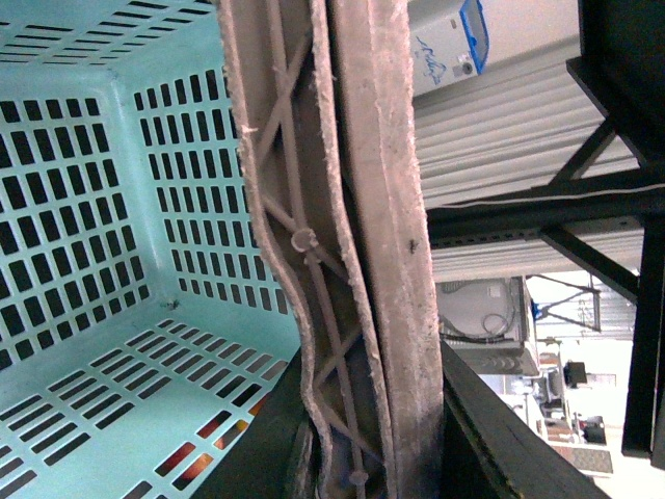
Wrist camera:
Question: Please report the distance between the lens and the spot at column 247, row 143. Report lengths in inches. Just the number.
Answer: 3

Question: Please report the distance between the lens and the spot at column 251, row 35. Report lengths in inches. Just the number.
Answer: 3

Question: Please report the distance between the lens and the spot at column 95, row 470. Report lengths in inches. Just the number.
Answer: 9

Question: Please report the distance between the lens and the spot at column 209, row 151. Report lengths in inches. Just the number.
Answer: 12

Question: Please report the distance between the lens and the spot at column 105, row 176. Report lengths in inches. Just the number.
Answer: 13

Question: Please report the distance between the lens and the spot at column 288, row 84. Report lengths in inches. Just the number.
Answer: 3

